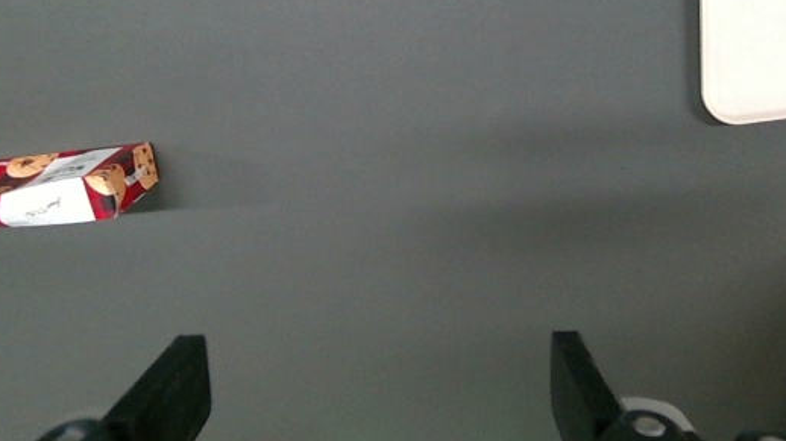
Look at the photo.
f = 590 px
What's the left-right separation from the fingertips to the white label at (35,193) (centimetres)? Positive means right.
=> -30.1
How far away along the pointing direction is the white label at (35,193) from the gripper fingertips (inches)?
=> 12.5
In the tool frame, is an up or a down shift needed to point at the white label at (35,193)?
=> down
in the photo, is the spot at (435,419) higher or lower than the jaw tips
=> lower
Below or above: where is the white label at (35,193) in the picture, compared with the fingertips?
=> above
